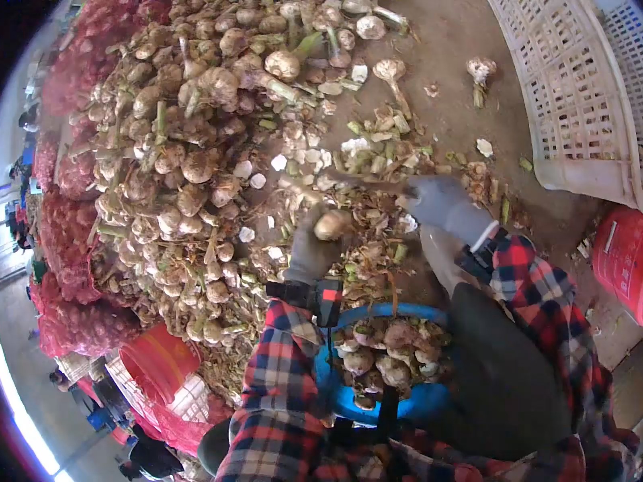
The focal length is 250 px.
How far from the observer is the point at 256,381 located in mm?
276

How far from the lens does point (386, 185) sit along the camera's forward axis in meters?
0.32

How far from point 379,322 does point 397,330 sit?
38 mm

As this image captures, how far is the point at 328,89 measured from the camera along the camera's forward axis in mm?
414

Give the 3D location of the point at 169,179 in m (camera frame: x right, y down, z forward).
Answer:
(-0.282, -0.111, 0.382)

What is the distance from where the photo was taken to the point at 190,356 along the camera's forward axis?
0.69 m

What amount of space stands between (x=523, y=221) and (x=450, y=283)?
8.57 inches

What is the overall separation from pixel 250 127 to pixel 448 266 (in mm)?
488

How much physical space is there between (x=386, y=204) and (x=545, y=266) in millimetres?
291

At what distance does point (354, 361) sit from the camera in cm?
44.5

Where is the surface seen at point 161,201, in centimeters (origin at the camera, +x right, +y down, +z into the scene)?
(-31.0, -7.6, 40.0)

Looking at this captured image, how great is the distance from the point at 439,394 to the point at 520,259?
375mm

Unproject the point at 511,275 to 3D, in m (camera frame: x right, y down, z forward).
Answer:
(0.222, 0.041, 0.225)

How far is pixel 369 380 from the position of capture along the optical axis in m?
0.47

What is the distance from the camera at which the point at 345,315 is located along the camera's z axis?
0.42 metres

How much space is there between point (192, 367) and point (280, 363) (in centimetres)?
66.0

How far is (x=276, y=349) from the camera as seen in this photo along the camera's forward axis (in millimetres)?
301

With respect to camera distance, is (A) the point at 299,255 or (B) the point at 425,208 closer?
(B) the point at 425,208

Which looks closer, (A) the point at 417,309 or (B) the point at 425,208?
(B) the point at 425,208

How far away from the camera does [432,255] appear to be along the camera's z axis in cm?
40.7
